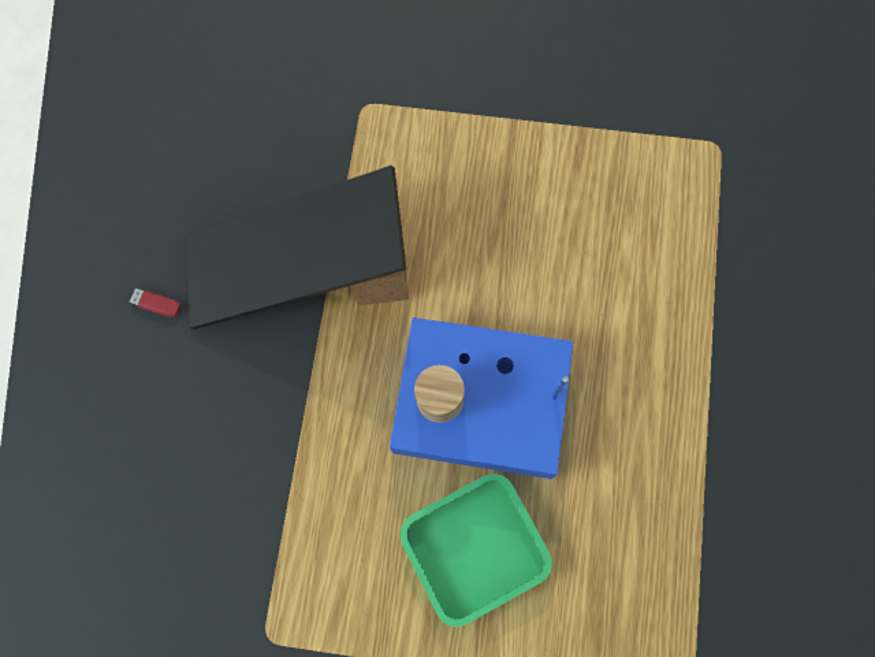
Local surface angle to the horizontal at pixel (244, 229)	24 deg
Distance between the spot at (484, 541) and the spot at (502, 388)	129 millimeters
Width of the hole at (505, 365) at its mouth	15 millimeters
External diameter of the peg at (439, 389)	39 millimeters
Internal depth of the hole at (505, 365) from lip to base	18 millimeters
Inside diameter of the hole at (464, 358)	10 millimeters
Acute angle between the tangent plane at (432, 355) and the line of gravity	90 deg
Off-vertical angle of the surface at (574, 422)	90 deg
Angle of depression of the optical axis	74 deg
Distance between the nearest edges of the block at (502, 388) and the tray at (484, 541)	5 millimeters
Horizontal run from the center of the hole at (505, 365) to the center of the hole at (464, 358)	35 millimeters
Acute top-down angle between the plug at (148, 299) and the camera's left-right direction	18 deg
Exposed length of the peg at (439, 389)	42 millimeters
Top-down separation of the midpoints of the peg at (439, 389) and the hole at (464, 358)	40 millimeters
